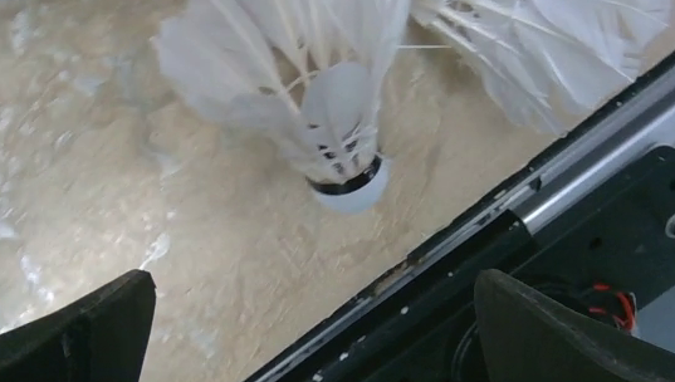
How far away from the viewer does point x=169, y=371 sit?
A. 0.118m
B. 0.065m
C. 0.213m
C
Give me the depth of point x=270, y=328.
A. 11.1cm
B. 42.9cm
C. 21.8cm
C
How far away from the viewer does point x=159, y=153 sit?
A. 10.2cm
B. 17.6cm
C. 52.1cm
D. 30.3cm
B
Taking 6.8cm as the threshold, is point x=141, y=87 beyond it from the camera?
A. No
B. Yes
B
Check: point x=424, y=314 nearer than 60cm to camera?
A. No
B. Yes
B
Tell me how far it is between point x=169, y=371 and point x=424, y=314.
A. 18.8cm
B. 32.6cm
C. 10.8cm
C
